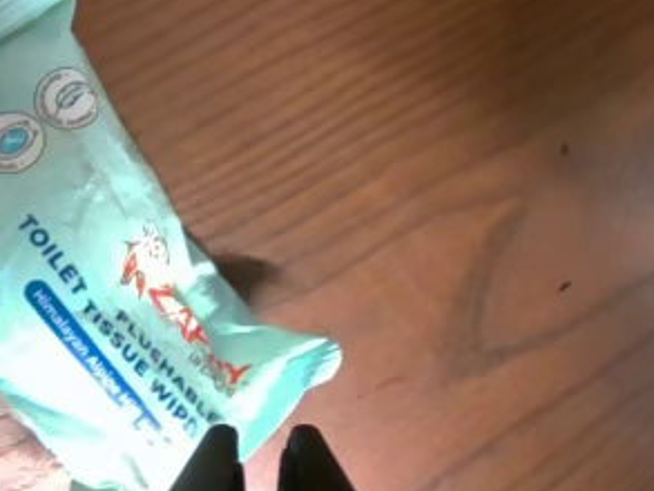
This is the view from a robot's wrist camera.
Input: Report the depth value at the spot at <559, 199>. (in cm) Number only.
Output: 24.9
Input: How far back from the lens is the spot at <650, 164>, in cm? Number only.
Output: 26.5
Input: How far is the spot at <422, 132> from me, looking through this camera, in cm? Number only.
Output: 22.2
Input: Tell me if the spot at <219, 239> is farther away than the spot at <97, 97>. (Y/N)
Output: Y
Input: Tell me the distance between the spot at <650, 164> and the spot at <219, 10>. (in cm) Number only.
Output: 16.4
